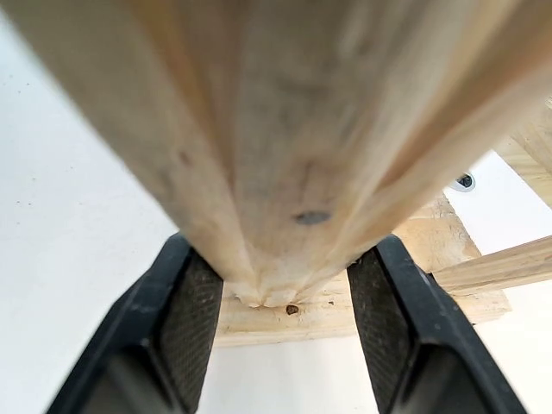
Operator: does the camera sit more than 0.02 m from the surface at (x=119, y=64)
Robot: Yes.
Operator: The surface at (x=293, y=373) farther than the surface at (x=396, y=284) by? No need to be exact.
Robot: 0.08 m, approximately.
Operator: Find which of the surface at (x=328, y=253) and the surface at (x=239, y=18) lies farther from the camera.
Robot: Looks like the surface at (x=328, y=253).
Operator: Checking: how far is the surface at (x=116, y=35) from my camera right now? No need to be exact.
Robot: 0.03 m or so.
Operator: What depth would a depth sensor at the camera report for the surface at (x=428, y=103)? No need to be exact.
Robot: Roughly 0.04 m.
